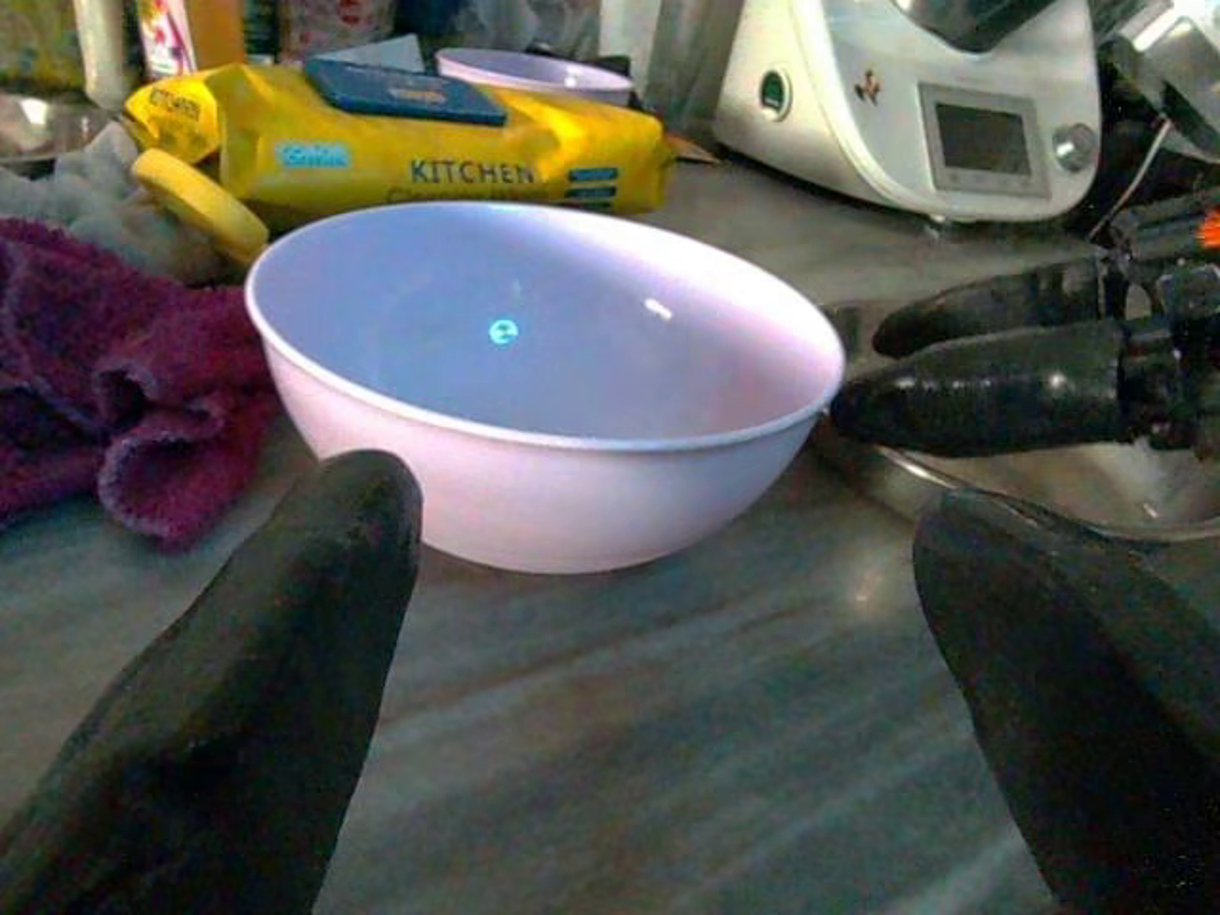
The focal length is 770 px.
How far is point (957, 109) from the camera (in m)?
0.555
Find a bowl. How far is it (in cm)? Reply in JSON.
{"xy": [544, 384], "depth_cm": 23.8}
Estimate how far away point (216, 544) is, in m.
0.184
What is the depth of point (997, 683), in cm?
8.2
